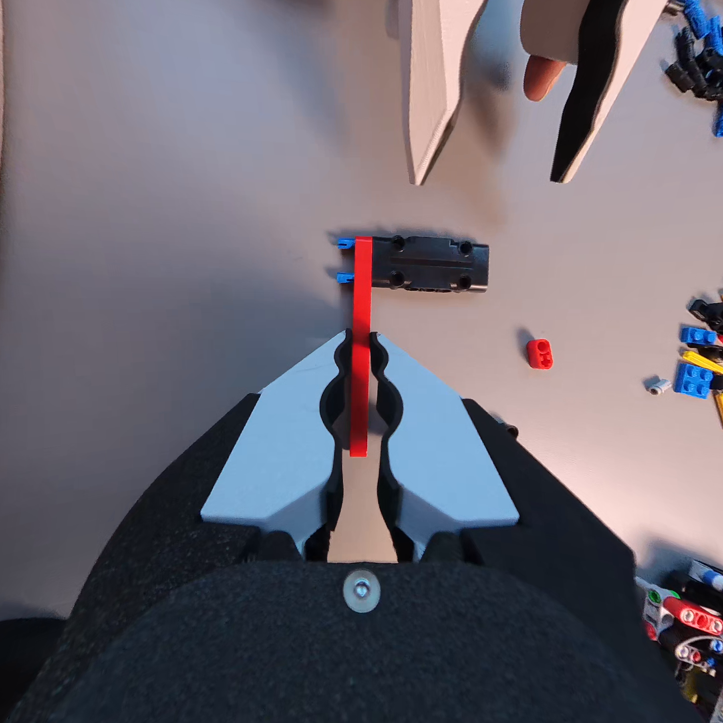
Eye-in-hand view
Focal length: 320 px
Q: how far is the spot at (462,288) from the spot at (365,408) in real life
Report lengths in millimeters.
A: Around 73 millimeters
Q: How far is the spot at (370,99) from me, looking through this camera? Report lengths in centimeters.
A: Around 15.6 centimeters
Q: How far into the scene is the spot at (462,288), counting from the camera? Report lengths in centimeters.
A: Around 15.4 centimeters
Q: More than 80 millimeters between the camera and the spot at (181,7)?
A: Yep
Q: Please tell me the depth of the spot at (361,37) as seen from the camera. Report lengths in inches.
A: Around 6.1 inches
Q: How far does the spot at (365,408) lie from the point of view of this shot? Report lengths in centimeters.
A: Around 14.8 centimeters
